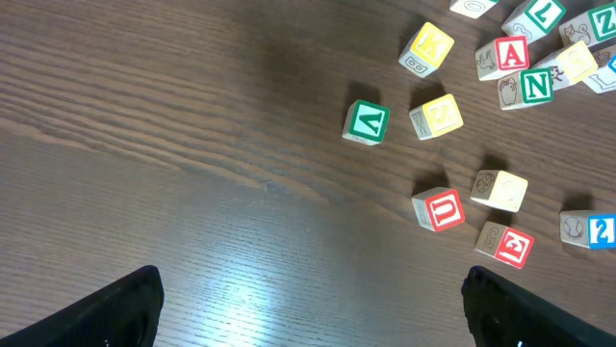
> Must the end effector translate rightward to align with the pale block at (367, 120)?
yep
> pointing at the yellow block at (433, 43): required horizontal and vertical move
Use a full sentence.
To center the yellow block at (433, 43) on the tool axis, the gripper moves 105 mm to the right and 55 mm up.
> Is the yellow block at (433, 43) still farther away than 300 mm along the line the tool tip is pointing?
nope
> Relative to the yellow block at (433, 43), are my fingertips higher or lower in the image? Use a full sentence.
In the image, the fingertips appear lower than the yellow block at (433, 43).
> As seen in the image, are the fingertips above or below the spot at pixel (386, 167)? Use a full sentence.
The fingertips appear below the spot at pixel (386, 167) in the image.
